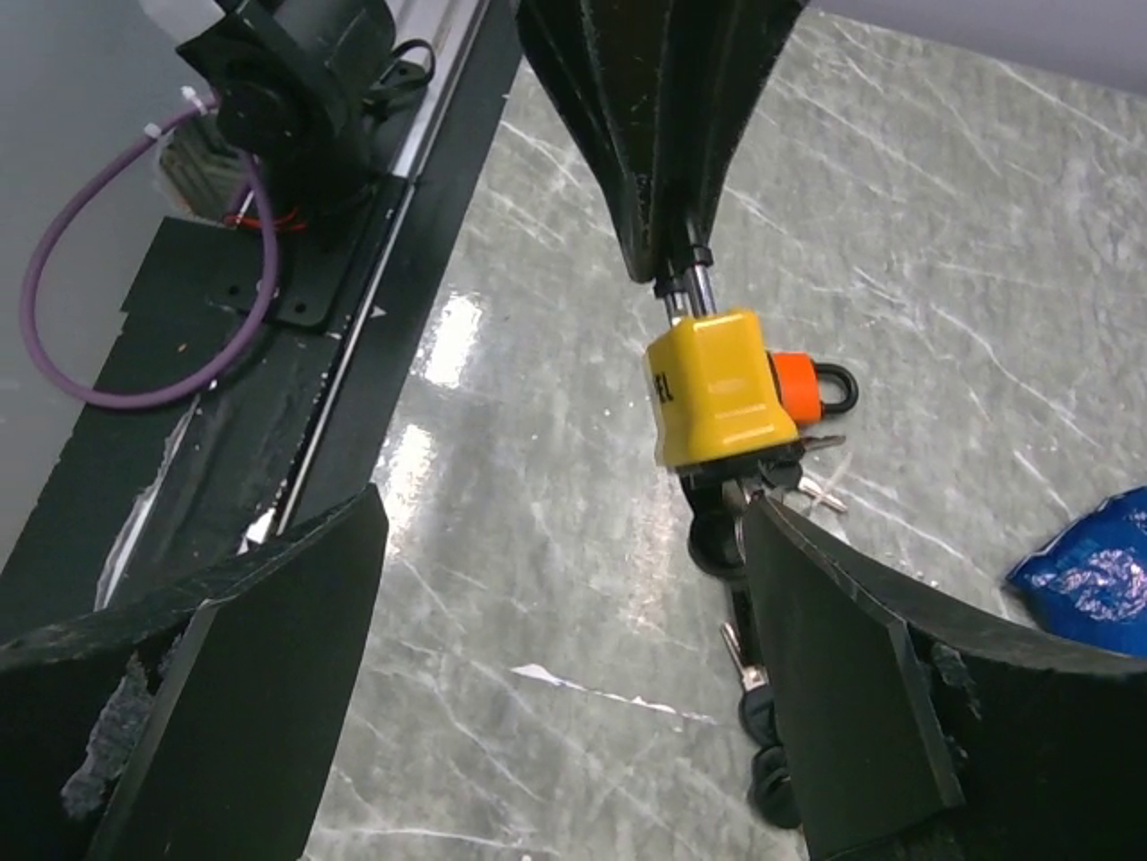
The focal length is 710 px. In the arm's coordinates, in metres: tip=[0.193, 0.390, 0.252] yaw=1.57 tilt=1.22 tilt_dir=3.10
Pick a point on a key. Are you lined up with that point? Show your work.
Key: pixel (758, 721)
Going straight down, the gripper lands at: (534, 612)
Gap right in the image ≈ 0.116 m
Gap up in the image ≈ -0.054 m
Image right, in the arm's axes = (cos(yaw), sin(yaw)) = (cos(1.57), sin(1.57)) = (0.001, 1.000)
Image up, in the arm's axes = (-sin(yaw), cos(yaw)) = (-1.000, 0.001)
Move = gap right * image right + gap up * image up = 0.116 * (0.001, 1.000) + (-0.054) * (-1.000, 0.001) = (0.054, 0.116) m
New position = tip + move = (0.193, 0.390) + (0.054, 0.116) = (0.247, 0.506) m
Distance to move = sqrt(0.054^2 + 0.116^2) = 0.128 m
Lined up (within 0.02 m)? 0.128 >= 0.02, so no
